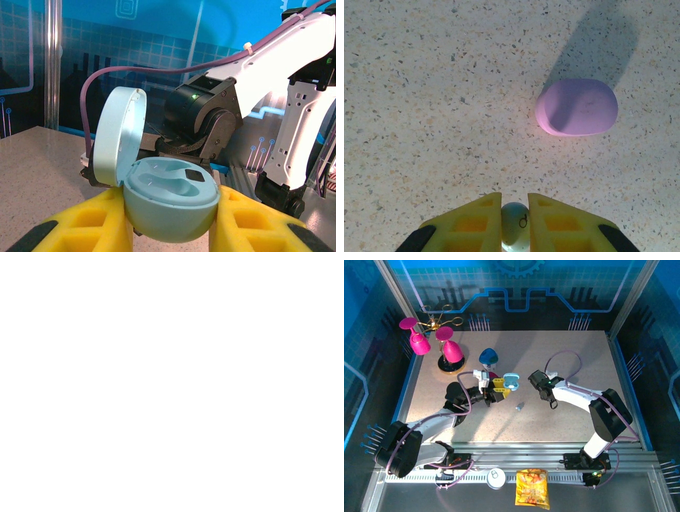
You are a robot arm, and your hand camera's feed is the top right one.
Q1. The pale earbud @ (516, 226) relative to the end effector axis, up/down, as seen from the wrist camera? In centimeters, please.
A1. Down by 0.3 cm.

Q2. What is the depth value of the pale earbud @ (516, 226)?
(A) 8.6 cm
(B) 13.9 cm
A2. A

